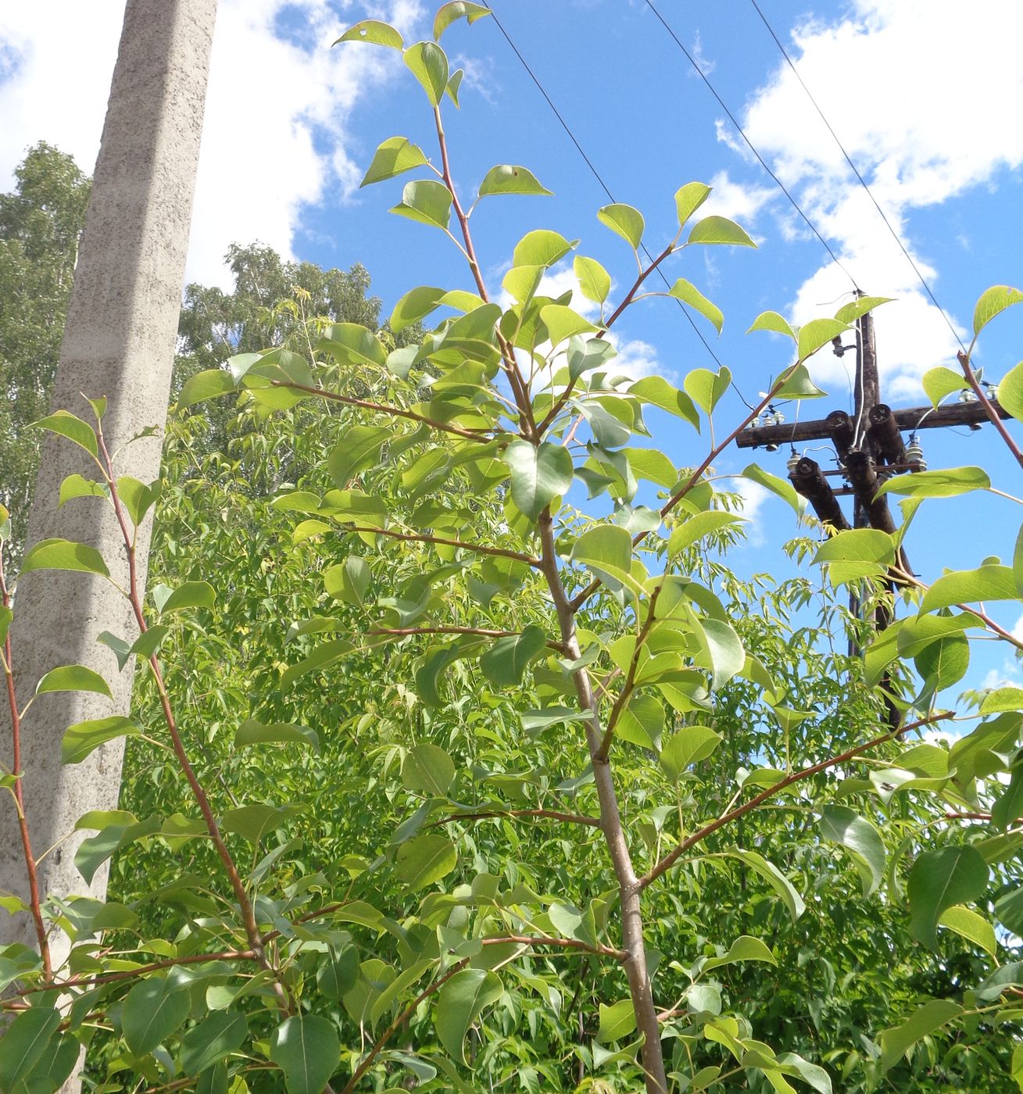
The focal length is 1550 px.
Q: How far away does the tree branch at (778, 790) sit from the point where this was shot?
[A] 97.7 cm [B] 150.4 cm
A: [A]
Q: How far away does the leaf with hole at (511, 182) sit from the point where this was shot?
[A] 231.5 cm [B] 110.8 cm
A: [B]
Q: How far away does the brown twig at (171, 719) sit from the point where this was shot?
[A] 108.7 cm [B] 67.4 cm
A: [A]
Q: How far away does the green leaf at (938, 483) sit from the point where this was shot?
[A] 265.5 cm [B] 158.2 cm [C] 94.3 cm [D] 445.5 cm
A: [C]
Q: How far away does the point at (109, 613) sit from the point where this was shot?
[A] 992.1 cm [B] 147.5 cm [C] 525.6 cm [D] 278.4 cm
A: [B]
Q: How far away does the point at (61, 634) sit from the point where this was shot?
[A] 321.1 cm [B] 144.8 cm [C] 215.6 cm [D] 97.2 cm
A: [B]
